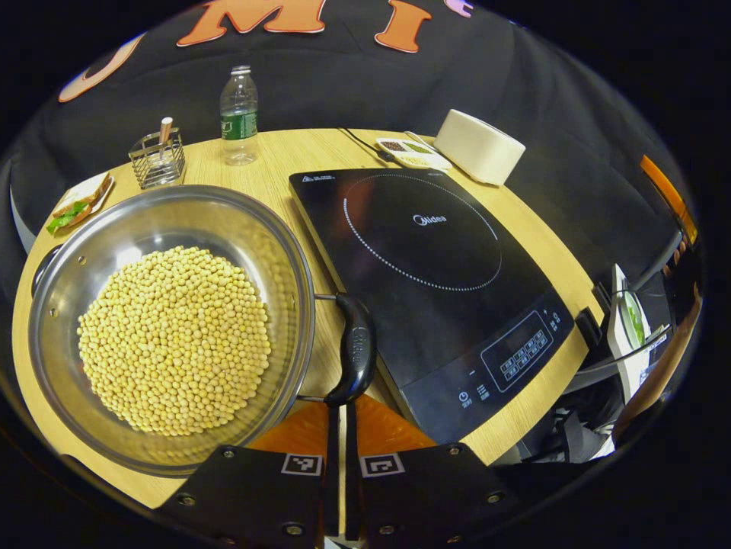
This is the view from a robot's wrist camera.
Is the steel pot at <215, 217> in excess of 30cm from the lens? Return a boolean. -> false
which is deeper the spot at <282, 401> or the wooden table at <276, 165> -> the wooden table at <276, 165>
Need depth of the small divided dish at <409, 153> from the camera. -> 46.2cm
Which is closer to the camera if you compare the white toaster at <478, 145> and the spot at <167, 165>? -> the spot at <167, 165>
